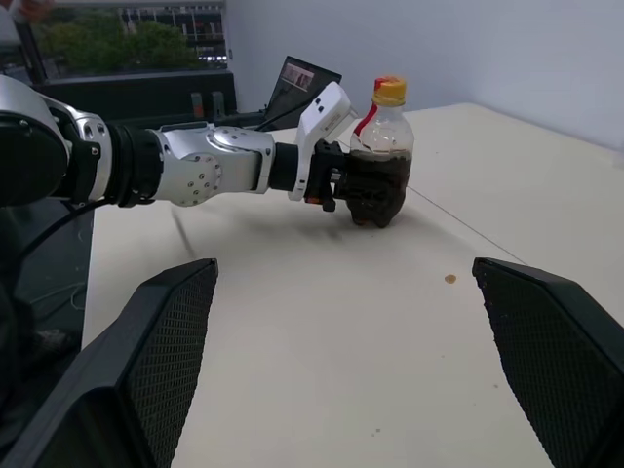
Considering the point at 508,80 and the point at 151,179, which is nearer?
the point at 151,179

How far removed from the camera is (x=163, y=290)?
0.073 metres

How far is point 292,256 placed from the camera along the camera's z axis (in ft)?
1.248

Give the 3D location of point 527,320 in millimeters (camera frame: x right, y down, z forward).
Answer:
(46, 17, 79)

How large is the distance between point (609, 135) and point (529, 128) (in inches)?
5.07

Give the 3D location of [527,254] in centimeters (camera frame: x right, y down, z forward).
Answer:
(22.2, 1.9, 38.3)

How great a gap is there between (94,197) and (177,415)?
10.72 inches

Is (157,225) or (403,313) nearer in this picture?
(403,313)

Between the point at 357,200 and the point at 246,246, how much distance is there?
0.126 metres

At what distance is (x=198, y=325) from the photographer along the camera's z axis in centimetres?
8.6

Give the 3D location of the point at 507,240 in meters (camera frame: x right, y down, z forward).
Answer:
(0.213, 0.004, 0.404)

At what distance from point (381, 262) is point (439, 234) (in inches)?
3.40

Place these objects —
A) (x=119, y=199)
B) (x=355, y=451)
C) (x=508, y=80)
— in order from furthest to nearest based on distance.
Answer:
1. (x=508, y=80)
2. (x=119, y=199)
3. (x=355, y=451)

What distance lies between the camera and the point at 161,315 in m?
0.068

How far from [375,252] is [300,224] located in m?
0.093

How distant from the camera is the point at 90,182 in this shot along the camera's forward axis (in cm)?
28.5

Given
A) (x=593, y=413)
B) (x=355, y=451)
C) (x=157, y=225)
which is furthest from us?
(x=157, y=225)

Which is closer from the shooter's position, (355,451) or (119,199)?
(355,451)

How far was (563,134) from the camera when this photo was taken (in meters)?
0.691

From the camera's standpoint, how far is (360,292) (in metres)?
0.339

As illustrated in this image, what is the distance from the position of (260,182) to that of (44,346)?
2.840 ft

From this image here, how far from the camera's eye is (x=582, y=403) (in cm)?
6.4

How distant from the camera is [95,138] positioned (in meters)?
0.281
